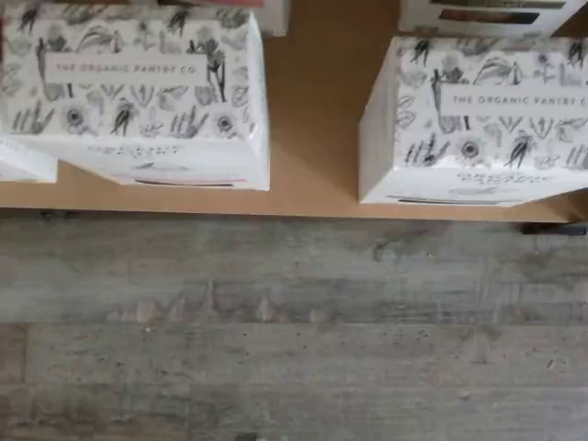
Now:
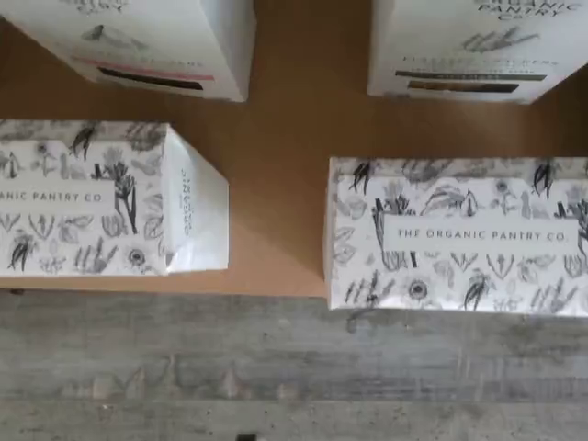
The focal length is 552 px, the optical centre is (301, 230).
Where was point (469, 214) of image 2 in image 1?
[515, 82]
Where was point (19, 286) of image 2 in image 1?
[75, 206]
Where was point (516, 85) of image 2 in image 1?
[537, 15]
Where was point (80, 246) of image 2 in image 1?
[176, 113]
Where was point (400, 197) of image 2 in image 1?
[455, 68]
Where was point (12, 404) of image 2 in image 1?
[59, 329]
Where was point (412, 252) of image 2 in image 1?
[465, 116]
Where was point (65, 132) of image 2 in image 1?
[161, 14]
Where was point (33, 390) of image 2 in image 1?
[80, 314]
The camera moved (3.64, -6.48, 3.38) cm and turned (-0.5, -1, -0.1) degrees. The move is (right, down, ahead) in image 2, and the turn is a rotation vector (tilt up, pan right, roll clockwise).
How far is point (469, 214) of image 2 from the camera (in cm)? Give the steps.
Same point in image 1: (515, 82)
Lens distortion: small
Without the rotation = (515, 82) rotated by (0.5, 1, 0.1) degrees = (527, 76)
Shift in y = 76 - 214 = -138 px
Pixels from centre = 76 - 230 = -154 px
Depth = (focal length * move down - pixels from centre * move ahead) / shift = (552 * (-6.48) - (-154) * 3.38) / (-138) = (-3576.96 - (-520.52)) / (-138) = -3056.44 / (-138) = 22.1 cm
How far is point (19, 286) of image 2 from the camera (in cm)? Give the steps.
Same point in image 1: (75, 206)
Lens distortion: small
Without the rotation = (75, 206) rotated by (0.5, 1, 0.1) degrees = (86, 201)
Shift in y = 201 - 286 = -85 px
Pixels from centre = 201 - 230 = -29 px
Depth = (focal length * move down - pixels from centre * move ahead) / shift = (552 * (-6.48) - (-29) * 3.38) / (-85) = (-3576.96 - (-98.02)) / (-85) = -3478.94 / (-85) = 40.9 cm
